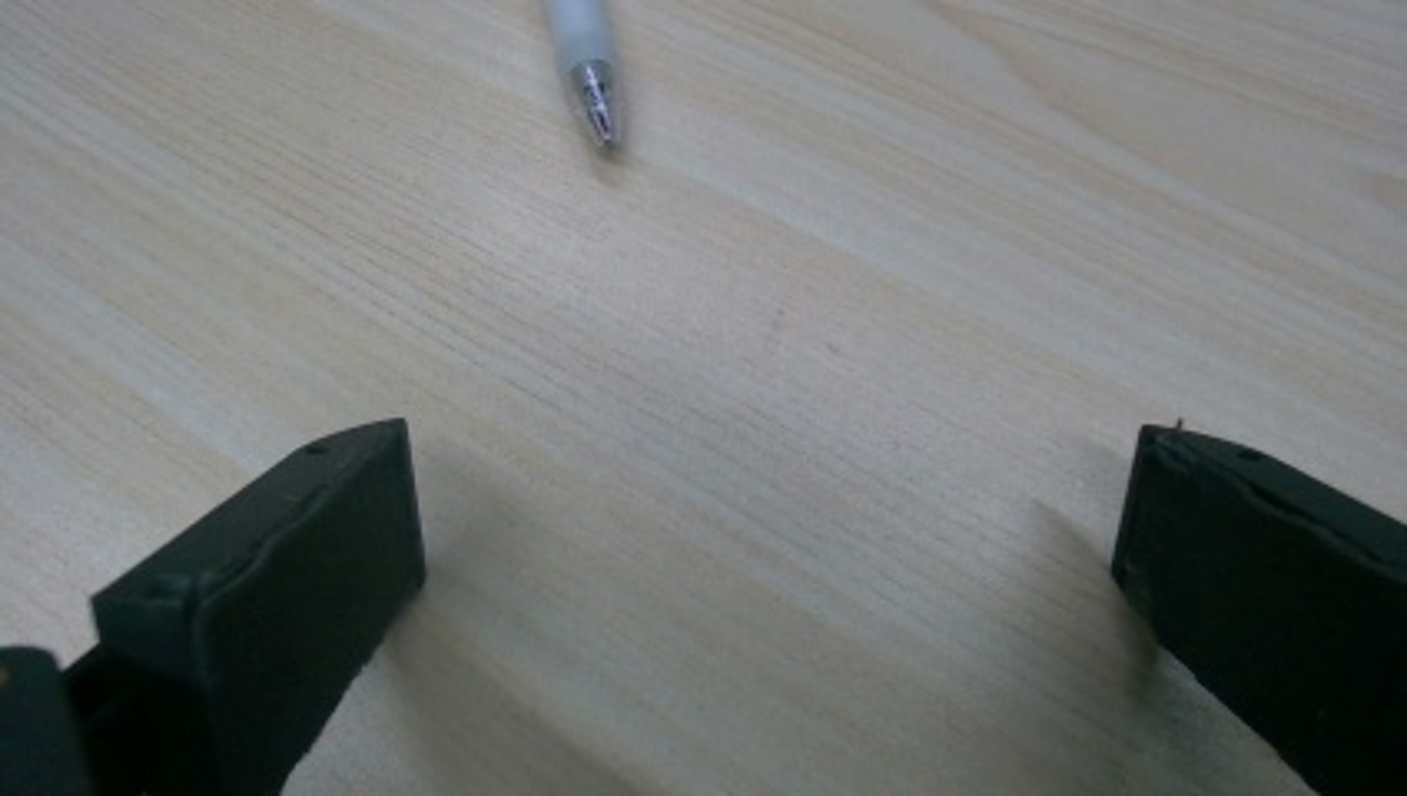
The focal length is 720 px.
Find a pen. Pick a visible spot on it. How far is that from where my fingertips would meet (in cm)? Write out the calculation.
Where the fingertips would meet: at (759, 439), depth ≈ 11.2 cm
Pen: at (582, 41), depth ≈ 13.1 cm
Ahead = object depth - fingertip depth = 13.1 - 11.2 = 1.9 cm
Right of the fingertips ≈ -3.1 cm
Down from the fingertips ≈ -7.2 cm
Total distance = √(ahead² + right² + down²) = √(1.9² + (-3.1)² + (-7.2)²) = 8.1 cm
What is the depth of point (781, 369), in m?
0.113
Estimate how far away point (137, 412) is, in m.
0.110
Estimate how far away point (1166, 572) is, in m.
0.078
